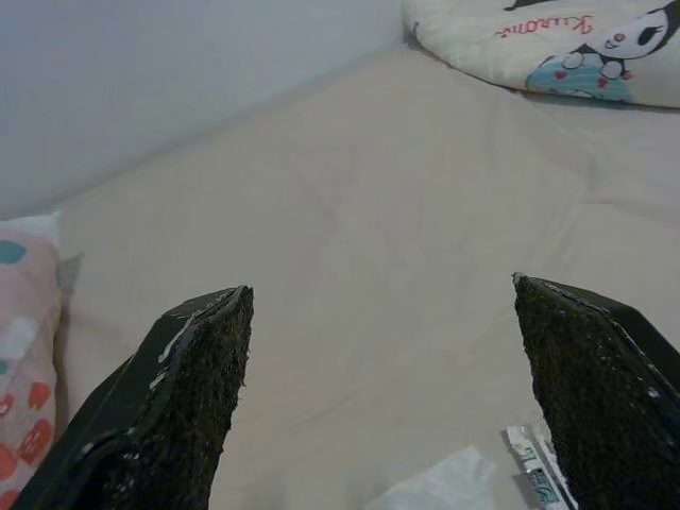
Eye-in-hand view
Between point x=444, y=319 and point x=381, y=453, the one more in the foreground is point x=381, y=453.
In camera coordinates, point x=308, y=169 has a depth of 26.6 in.
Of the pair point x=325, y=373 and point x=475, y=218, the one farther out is point x=475, y=218.
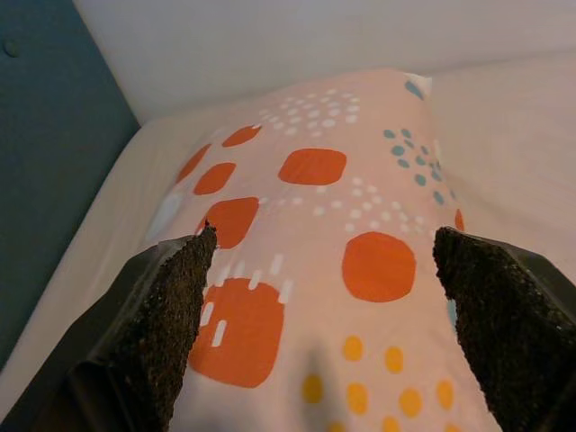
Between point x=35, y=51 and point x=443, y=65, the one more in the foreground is point x=35, y=51.
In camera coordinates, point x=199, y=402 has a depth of 8.4 in.
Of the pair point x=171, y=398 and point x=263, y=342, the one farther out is point x=263, y=342.
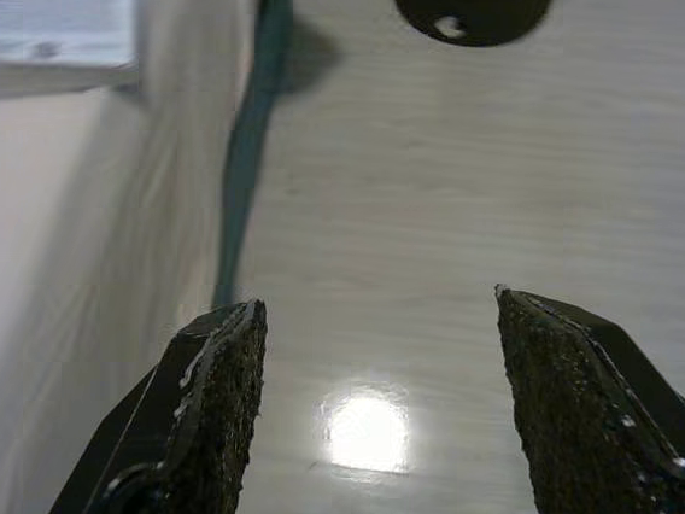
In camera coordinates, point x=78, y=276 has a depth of 11.5 in.
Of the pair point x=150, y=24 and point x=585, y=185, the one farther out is point x=585, y=185.
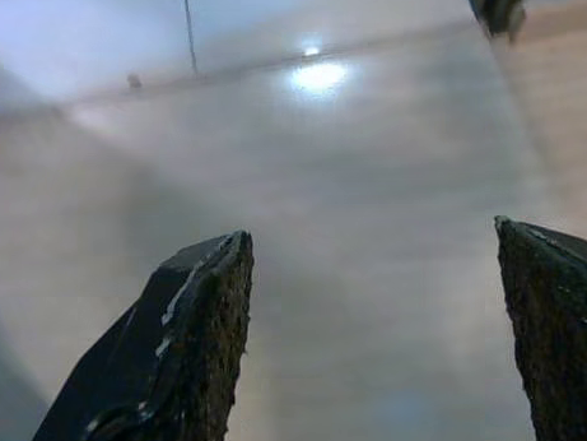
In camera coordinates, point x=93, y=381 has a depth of 2.6 in.
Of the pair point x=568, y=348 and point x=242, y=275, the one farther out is point x=242, y=275.
